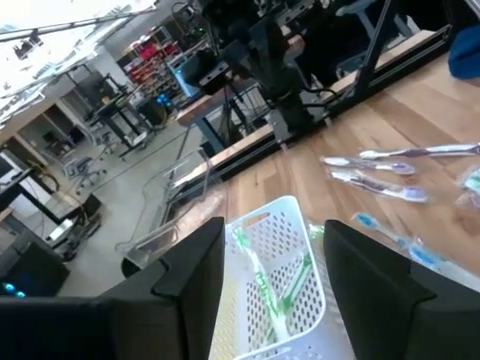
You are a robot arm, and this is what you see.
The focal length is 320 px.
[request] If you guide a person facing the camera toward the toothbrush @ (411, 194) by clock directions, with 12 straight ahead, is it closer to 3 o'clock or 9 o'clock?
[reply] 9 o'clock
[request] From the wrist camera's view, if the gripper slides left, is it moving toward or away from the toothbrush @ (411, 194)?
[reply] away from
